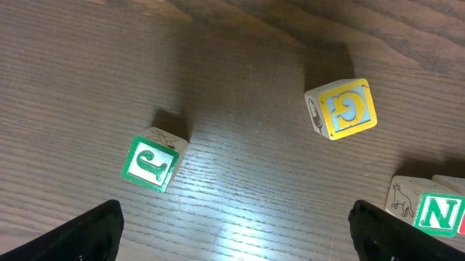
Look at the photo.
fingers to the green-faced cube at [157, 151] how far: Approximately 2.8 inches
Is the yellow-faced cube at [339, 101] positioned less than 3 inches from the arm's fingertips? No
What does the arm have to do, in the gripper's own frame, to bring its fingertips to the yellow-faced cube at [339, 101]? Right by 2.5 inches, up by 1.1 inches and forward by 2.4 inches
